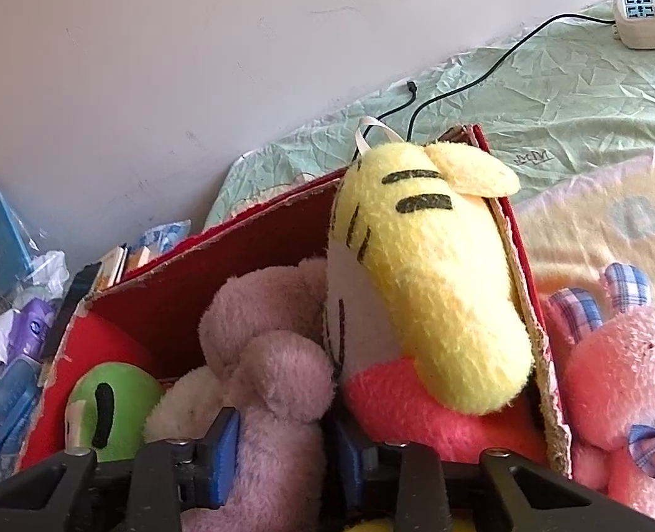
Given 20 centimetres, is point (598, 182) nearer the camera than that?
no

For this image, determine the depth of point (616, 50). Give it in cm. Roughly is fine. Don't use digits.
thirty-eight centimetres

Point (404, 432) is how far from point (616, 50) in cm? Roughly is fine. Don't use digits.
forty-eight centimetres

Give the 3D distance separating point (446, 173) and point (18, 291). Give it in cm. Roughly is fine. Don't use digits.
ninety centimetres

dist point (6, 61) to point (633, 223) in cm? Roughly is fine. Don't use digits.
eighty-two centimetres

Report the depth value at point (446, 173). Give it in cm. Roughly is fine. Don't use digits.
fourteen centimetres

